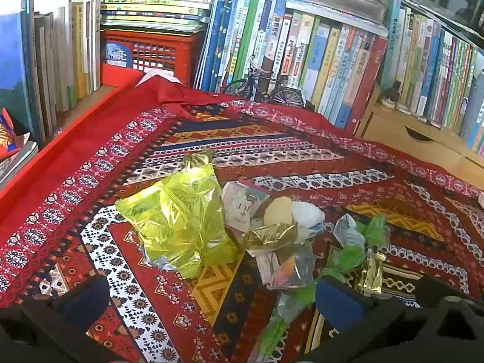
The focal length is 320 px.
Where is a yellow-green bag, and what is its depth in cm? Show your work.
Pixel: (180, 221)
Edge pixels: (143, 249), (222, 204)
Apparent span = sqrt((222 - 143)**2 + (249 - 204)**2) = 91 px
Physical span ~ 11.2 cm
Depth = focal length * physical span / apparent span = 320 * 11.2 / 91 = 39.4 cm
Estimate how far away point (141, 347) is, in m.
0.306
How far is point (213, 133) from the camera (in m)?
0.575
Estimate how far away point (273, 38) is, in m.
0.577
